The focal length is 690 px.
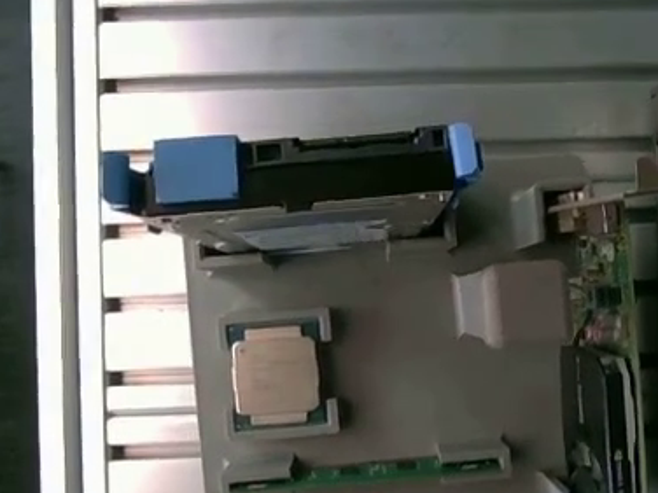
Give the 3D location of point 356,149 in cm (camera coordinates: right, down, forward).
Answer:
(0.9, -3.1, 22.3)

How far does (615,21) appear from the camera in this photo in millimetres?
377

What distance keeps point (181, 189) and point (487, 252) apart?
0.196 m

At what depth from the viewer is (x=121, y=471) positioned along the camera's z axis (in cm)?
37.4

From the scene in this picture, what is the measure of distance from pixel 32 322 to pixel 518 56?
3.611 feet

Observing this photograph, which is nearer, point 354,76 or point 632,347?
point 632,347

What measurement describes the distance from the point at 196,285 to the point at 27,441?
1024mm

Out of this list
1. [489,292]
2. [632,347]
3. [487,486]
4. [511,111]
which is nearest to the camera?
[489,292]

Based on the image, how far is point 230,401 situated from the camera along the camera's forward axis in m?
0.365

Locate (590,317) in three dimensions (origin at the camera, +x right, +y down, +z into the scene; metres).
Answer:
(0.122, 0.033, 0.311)

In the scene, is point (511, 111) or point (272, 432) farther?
point (511, 111)

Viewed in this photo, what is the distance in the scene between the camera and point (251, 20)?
1.282 ft

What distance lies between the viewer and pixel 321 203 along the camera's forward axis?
224 mm

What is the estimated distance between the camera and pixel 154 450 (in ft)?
1.235

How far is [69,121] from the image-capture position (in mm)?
395

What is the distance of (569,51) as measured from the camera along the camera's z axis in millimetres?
377

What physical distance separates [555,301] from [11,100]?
128.5 cm

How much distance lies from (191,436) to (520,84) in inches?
10.34

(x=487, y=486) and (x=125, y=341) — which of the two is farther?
(x=125, y=341)

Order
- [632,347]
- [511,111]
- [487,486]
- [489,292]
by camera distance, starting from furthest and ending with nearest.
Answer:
[511,111]
[487,486]
[632,347]
[489,292]

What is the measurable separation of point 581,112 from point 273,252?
0.606 feet

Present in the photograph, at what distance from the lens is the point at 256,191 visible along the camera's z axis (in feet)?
0.732

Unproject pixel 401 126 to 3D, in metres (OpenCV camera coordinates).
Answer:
(0.040, -0.065, 0.379)
